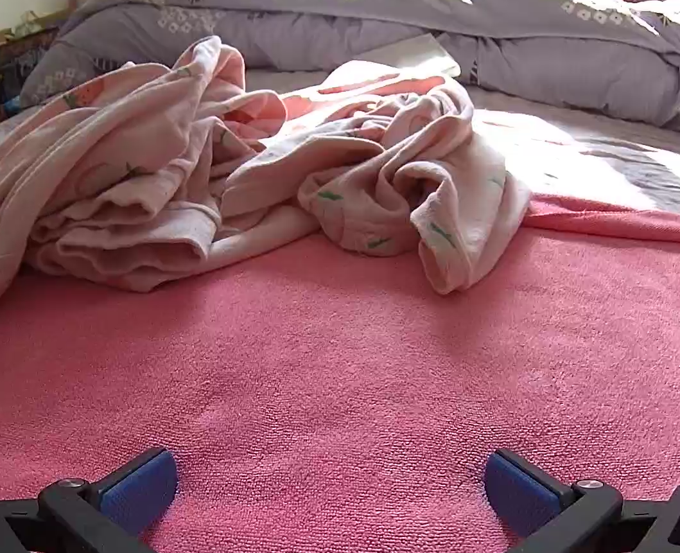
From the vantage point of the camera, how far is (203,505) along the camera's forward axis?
12.4cm

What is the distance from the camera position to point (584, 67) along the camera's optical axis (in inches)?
26.43

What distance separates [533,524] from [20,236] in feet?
0.824

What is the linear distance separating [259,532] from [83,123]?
0.222 meters

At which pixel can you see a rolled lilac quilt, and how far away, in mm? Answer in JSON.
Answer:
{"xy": [516, 28], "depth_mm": 709}

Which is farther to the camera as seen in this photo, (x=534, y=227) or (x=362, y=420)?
(x=534, y=227)

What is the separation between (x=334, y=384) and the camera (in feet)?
0.565

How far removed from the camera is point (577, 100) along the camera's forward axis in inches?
27.14

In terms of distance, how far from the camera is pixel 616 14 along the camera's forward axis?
0.652m

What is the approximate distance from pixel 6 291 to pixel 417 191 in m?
0.243

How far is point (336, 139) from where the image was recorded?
0.279 metres

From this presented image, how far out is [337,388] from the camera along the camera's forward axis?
17.1cm

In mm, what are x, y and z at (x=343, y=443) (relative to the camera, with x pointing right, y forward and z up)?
(1, 148, -54)

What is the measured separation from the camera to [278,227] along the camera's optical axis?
0.867ft

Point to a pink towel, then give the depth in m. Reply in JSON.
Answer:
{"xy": [388, 349], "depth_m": 0.190}

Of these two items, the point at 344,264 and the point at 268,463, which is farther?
the point at 344,264

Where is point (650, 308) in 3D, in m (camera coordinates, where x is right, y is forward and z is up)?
(0.171, 0.225, -0.012)

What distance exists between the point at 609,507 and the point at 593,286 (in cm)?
19.7

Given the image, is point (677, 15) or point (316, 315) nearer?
point (316, 315)
